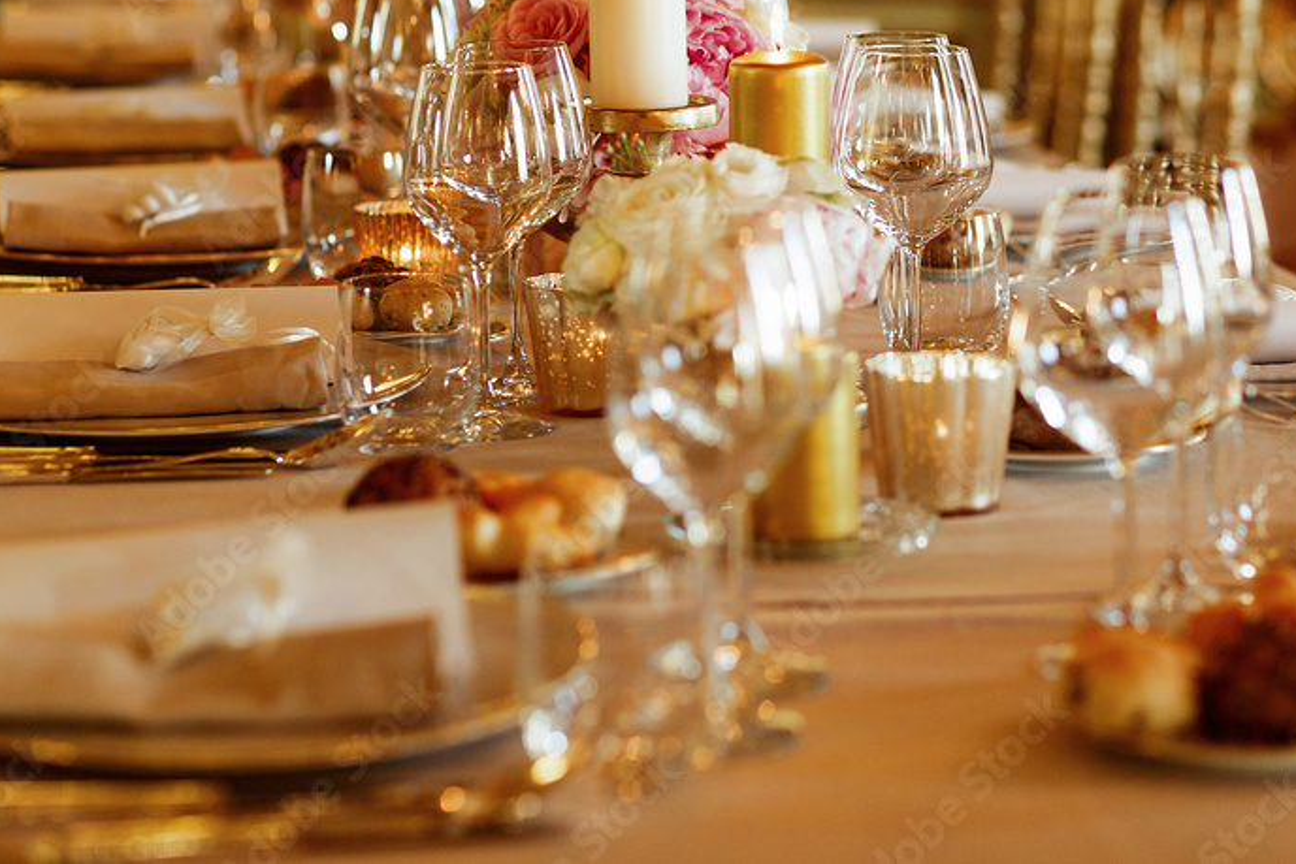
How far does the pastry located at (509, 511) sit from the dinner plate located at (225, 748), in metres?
roughly 0.238 metres
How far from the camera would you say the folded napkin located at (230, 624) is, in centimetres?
roughly 128.3 centimetres
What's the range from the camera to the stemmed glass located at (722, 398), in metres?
roughly 1.287 metres
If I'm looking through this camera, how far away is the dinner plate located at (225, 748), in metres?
roughly 1.218 metres
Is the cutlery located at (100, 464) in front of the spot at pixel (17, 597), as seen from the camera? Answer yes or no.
no
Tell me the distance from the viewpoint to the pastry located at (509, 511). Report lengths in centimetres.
roughly 142.5 centimetres
